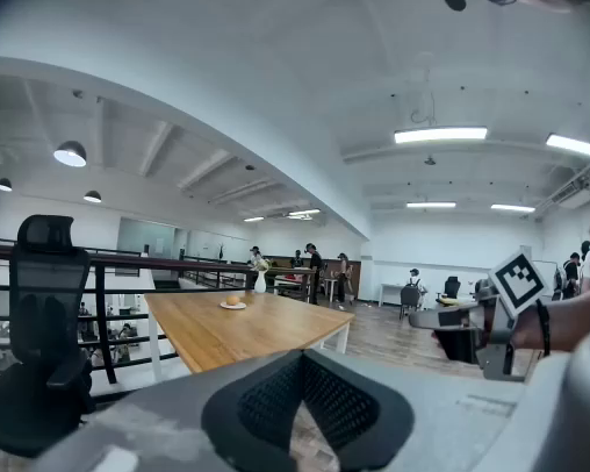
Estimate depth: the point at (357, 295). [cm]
524.3
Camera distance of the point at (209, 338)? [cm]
50.2
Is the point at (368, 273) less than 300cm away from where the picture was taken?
nope
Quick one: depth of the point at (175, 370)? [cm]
98.6
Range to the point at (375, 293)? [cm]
497.2
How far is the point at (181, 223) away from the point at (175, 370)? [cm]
615.0
